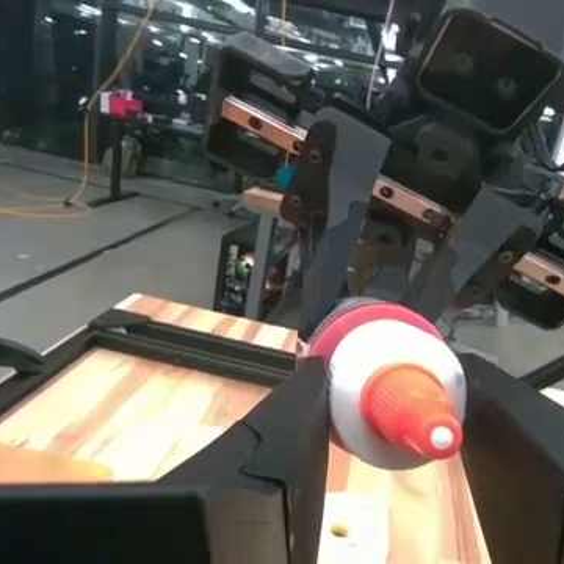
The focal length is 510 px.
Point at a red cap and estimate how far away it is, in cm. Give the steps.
Position in the image: (408, 409)
Edge pixels: (388, 440), (442, 386)
Span in pixels = √((442 - 388)² + (440 - 386)²) = 76 px
Real span ≈ 1.3 cm
Depth = focal length · real span / span in pixels = 510 · 1.3 / 76 = 8.7 cm
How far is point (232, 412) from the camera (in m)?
0.599
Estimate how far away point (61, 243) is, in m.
3.306
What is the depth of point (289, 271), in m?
2.742
